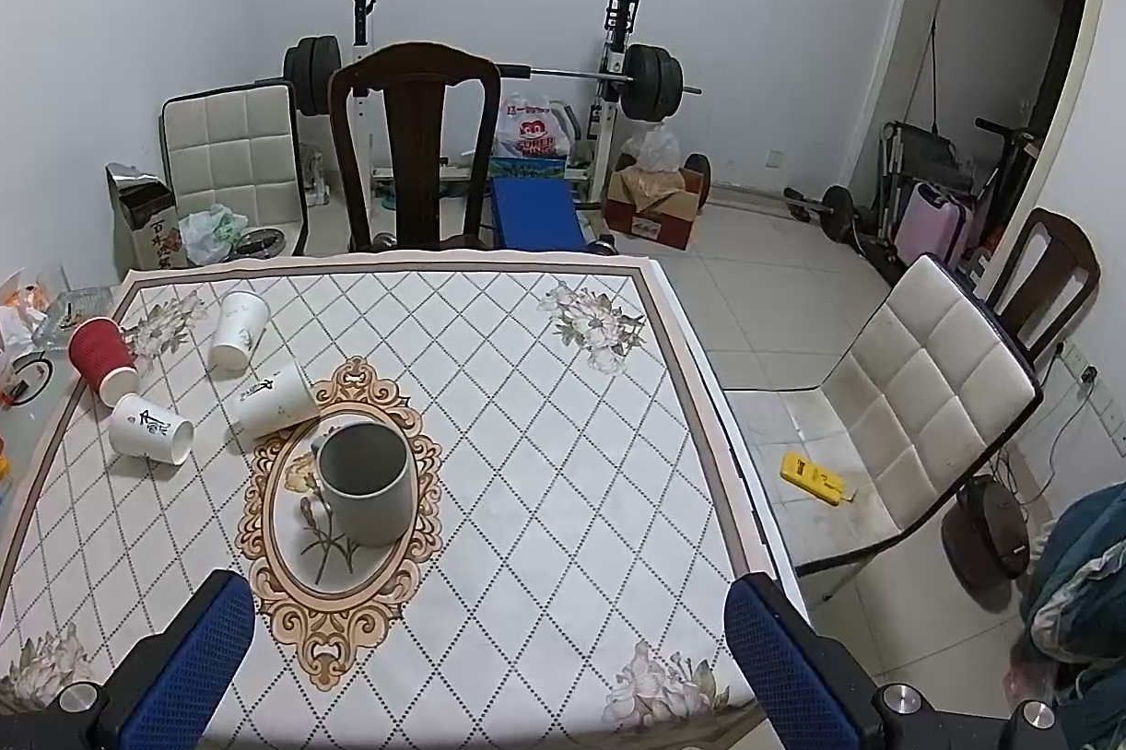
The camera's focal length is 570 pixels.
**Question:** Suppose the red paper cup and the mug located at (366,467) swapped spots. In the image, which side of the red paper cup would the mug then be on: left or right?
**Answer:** left

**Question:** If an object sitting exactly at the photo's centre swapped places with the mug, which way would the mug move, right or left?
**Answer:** right

